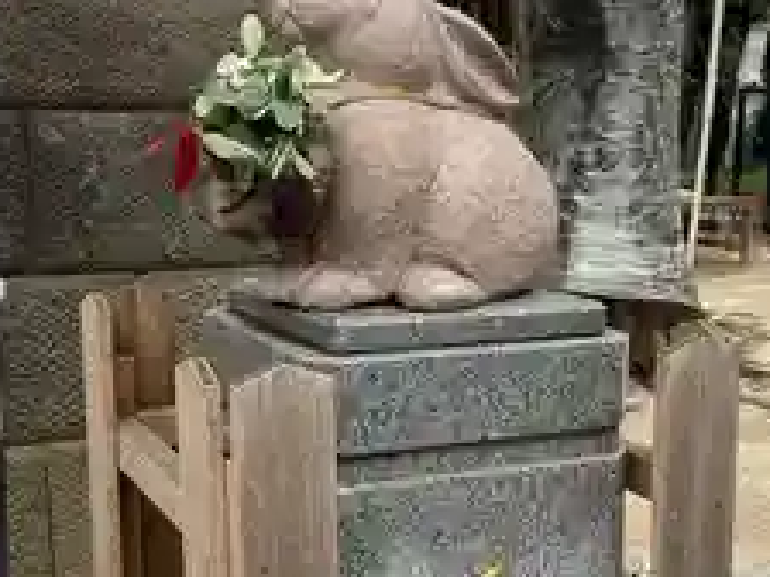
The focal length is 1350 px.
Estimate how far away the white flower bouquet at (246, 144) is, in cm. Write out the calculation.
Endpoints: (305, 46), (221, 225)
Real span: about 25.9 cm
Span in pixels = sqrt((305 - 221)^2 + (225 - 46)^2) = 198 px
Depth = focal length * real span / span in pixels = 1350 * 25.9 / 198 = 176.6 cm
